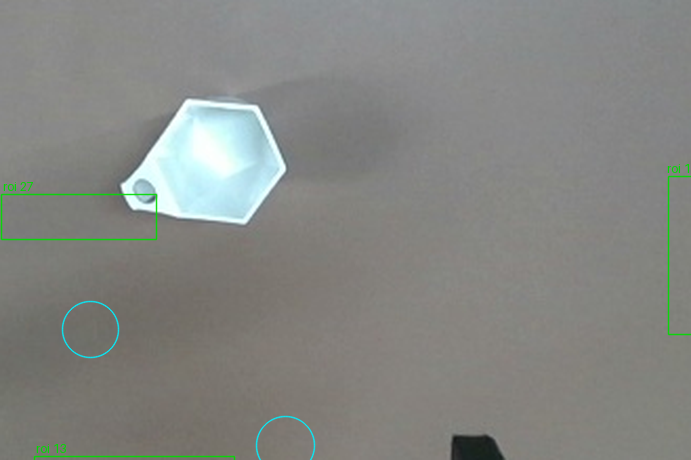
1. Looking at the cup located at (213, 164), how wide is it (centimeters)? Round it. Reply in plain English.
The width across the cup located at (213, 164) works out to 10 centimetres.
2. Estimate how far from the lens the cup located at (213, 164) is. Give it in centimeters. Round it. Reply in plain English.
Seen from the camera, the cup located at (213, 164) lies at a depth of 60 centimetres.
